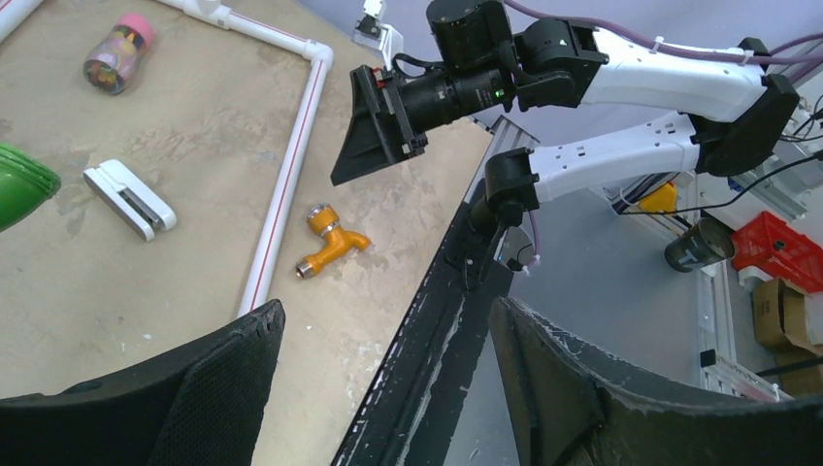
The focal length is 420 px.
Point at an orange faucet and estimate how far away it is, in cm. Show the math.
Pixel: (341, 238)
Endpoints: (310, 212), (334, 259)
Span in the image = √((334 - 310)² + (259 - 212)²) = 53 px
True span ≈ 6.8 cm
Depth = focal length · true span / span in the image = 420 · 6.8 / 53 = 53.9 cm
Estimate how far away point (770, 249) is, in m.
2.319
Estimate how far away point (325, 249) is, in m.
0.529
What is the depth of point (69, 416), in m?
0.054
